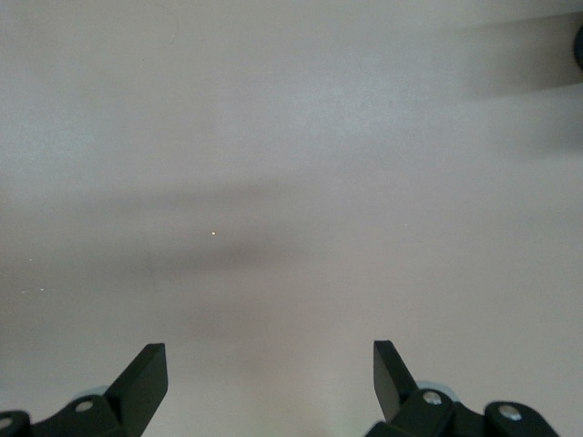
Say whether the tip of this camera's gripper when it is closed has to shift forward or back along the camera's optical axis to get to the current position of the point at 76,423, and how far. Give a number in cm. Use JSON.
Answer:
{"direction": "back", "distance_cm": 6.8}

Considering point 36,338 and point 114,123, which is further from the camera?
point 36,338

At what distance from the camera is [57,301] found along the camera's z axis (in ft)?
1.968

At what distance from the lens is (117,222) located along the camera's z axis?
0.570m

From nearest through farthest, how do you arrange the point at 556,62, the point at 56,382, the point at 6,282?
the point at 556,62 → the point at 6,282 → the point at 56,382

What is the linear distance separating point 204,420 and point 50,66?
0.645 meters

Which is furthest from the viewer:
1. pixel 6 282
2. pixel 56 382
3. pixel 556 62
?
pixel 56 382

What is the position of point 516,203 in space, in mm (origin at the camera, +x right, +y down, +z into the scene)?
(358, -26, 561)

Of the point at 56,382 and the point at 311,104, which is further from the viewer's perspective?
the point at 56,382

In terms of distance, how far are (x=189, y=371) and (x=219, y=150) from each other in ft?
1.296

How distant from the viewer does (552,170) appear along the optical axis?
54.9 cm

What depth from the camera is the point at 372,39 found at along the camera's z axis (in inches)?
20.15

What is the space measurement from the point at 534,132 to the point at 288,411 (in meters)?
0.627

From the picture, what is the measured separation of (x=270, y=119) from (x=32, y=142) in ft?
1.219

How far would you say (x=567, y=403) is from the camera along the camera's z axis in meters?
0.638

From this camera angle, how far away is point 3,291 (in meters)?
0.595

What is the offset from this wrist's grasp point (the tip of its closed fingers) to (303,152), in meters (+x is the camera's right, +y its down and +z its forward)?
(0.026, -0.164, 0.382)

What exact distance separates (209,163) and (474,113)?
0.412 metres

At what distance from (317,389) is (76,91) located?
633 millimetres

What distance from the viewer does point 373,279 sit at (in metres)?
0.590

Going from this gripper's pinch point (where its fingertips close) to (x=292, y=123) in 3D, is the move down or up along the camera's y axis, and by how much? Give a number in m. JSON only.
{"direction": "up", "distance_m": 0.207}

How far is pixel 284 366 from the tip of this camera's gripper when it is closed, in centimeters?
50.4

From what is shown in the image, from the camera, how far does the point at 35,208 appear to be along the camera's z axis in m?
0.565

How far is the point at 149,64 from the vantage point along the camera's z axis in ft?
1.703

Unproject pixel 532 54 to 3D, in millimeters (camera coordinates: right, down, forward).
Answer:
(351, -244, 514)

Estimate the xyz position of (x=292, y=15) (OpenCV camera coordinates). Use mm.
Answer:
(-1, -295, 505)

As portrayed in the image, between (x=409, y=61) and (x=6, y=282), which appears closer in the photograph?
(x=409, y=61)
